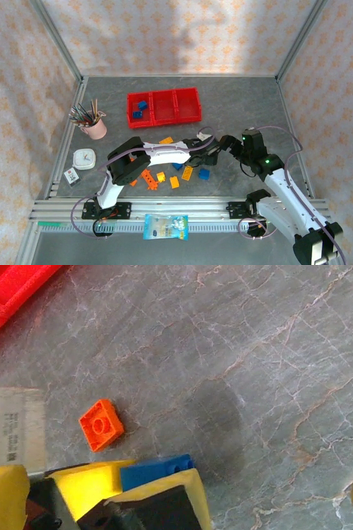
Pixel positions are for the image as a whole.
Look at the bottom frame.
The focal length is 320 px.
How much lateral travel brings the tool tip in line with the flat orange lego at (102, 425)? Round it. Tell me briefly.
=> Roughly 7 cm left for the flat orange lego at (102, 425).
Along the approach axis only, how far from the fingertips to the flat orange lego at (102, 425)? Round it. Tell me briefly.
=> Close to 15 cm.
